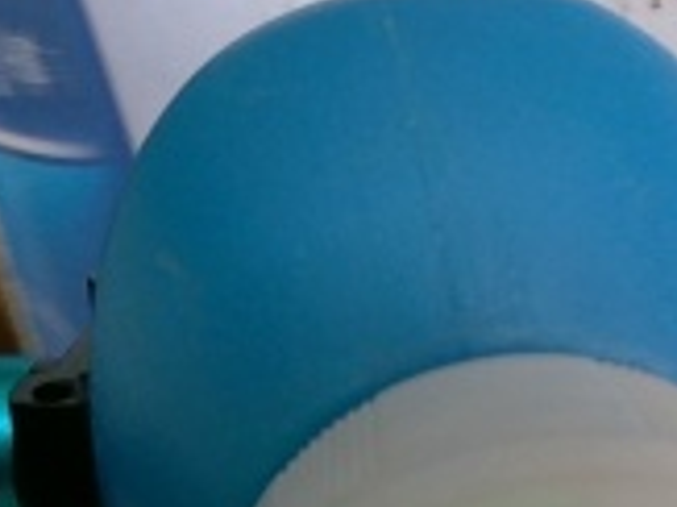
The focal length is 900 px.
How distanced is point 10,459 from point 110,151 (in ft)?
0.767

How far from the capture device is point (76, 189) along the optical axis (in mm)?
269

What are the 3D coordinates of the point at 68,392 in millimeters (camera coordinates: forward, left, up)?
(100, 30, -16)

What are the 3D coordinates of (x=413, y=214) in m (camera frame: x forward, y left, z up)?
(0.085, -0.007, 0.004)

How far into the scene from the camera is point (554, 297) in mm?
81

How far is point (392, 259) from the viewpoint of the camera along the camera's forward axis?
0.083 metres

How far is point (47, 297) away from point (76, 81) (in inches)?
4.38

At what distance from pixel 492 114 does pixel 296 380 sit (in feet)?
0.107

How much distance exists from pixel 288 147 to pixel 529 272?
0.027 metres

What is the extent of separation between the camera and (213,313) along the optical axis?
0.285ft

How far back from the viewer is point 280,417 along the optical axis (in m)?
0.081

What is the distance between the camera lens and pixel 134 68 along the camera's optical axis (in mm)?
355

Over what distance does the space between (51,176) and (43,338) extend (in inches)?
2.25

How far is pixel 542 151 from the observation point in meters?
0.088

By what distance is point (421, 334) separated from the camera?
80 millimetres

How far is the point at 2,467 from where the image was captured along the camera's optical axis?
0.097m

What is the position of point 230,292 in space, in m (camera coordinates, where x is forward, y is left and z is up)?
(0.087, 0.010, -0.004)
